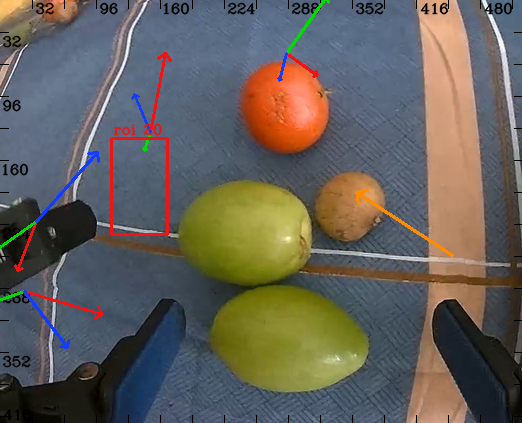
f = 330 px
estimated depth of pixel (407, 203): 5 in
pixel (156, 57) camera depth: 7 in
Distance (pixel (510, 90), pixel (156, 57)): 8 in
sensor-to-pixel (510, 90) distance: 5 in
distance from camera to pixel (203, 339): 5 in
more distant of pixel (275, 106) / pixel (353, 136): pixel (353, 136)
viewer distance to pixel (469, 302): 4 in
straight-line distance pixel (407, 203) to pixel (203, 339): 4 in
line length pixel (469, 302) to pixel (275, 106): 4 in
